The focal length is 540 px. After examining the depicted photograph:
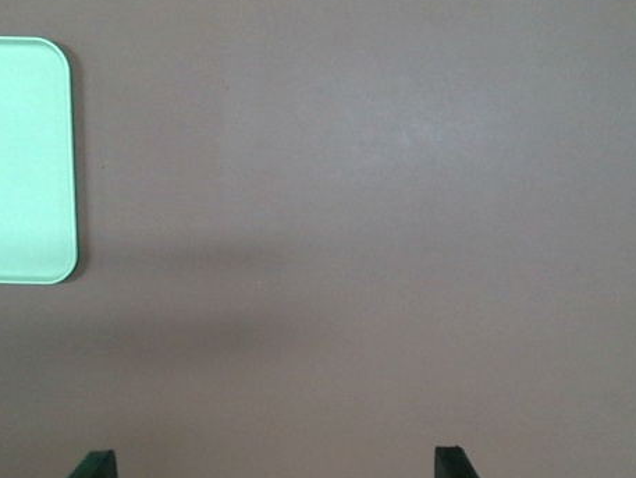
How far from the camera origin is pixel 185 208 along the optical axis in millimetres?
601

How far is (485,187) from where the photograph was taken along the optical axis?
0.599 meters

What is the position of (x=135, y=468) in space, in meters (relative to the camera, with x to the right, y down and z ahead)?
(-0.221, 0.278, 0.635)

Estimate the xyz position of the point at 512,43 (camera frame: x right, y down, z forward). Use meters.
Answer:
(0.208, -0.207, 0.582)

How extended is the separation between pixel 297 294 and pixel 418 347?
6.02 inches

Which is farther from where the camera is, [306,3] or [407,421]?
[407,421]

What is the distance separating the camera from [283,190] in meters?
0.599

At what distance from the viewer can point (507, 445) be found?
0.634m

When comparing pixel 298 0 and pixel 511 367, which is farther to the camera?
pixel 511 367

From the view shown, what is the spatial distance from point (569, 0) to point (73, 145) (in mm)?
556

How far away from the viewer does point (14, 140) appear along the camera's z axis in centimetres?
59.0

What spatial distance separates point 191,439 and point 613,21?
663mm

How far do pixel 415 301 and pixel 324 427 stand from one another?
18.4 centimetres

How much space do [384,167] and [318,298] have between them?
164 mm

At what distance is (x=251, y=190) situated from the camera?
23.56 inches

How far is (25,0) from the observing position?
0.574 meters

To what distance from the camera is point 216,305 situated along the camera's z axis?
0.613 meters

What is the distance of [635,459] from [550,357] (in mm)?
170

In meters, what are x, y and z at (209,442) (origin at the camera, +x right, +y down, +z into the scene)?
(-0.130, 0.243, 0.632)

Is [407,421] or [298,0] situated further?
[407,421]

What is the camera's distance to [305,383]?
624 mm
